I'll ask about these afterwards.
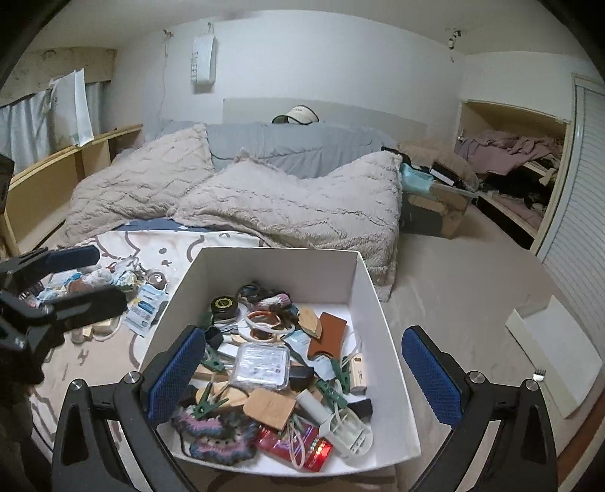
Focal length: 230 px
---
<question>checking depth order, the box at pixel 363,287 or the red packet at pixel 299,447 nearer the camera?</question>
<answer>The red packet.</answer>
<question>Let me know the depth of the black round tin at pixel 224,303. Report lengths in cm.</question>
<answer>~38.0 centimetres.</answer>
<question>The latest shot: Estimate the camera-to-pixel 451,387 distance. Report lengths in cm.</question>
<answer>~6.1 centimetres.</answer>
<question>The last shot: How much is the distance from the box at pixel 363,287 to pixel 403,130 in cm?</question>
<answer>~118.1 centimetres.</answer>
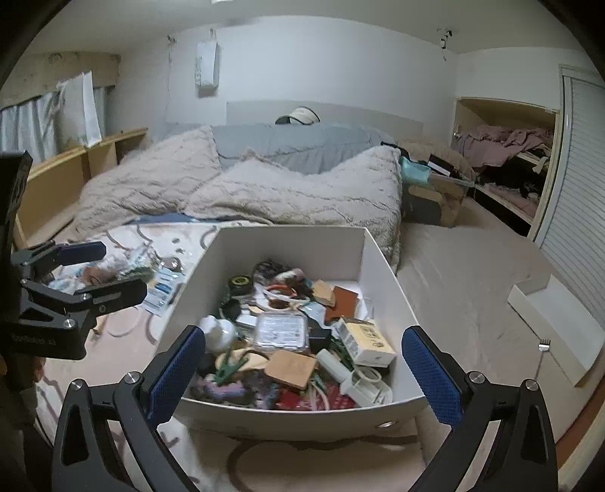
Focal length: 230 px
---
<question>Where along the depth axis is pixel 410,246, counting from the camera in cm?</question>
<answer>~60.9 centimetres.</answer>
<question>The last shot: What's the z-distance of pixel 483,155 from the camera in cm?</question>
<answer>~85.2 centimetres.</answer>
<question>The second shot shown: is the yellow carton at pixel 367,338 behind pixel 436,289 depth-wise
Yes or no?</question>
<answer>No.</answer>
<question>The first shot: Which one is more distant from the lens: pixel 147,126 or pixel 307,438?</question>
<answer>Pixel 147,126.</answer>
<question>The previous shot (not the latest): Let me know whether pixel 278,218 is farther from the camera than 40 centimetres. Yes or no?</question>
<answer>Yes.</answer>
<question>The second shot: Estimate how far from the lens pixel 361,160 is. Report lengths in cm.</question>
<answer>~64.5 centimetres.</answer>
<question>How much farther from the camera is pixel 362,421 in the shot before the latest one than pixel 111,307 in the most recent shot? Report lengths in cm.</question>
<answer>14.1 centimetres.</answer>
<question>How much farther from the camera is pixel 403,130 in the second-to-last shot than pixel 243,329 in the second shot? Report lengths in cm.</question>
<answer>75.3 centimetres.</answer>
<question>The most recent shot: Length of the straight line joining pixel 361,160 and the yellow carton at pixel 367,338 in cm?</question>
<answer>~56.3 centimetres.</answer>
